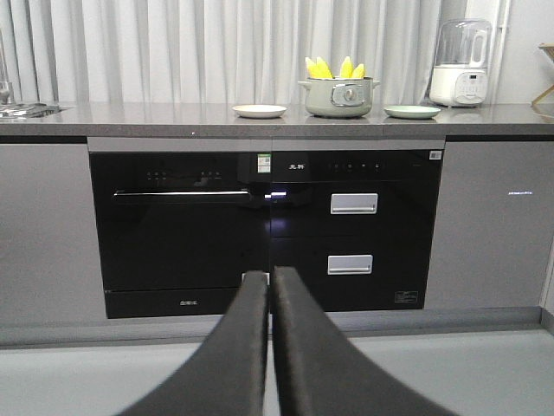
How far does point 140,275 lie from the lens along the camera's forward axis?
151.9cm

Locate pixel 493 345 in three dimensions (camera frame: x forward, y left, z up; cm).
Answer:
(160.0, -83.7, -57.1)

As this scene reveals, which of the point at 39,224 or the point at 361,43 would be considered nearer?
the point at 39,224

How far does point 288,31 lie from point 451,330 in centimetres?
141.6

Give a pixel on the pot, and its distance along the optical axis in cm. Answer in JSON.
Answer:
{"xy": [339, 96], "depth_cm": 146.8}

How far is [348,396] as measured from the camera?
6.3cm

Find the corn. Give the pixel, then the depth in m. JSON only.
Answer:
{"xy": [320, 66], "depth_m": 1.635}

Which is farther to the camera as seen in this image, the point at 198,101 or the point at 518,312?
the point at 198,101

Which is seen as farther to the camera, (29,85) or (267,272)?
(29,85)

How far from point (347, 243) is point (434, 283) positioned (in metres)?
0.379

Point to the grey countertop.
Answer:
[173, 113]

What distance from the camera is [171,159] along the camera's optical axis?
141.0cm

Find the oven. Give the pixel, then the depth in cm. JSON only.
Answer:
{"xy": [177, 225], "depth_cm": 147.4}

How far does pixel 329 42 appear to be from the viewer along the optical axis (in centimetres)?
191.9

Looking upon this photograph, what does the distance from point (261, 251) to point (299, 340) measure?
1.461 meters

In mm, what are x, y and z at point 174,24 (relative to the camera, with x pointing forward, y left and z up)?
(1894, 405, 726)

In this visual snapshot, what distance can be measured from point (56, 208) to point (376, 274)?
44.85 inches

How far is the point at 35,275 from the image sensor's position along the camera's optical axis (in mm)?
1490

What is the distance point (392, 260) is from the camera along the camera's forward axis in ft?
5.193

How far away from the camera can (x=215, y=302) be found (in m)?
1.579

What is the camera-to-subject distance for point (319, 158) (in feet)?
4.742
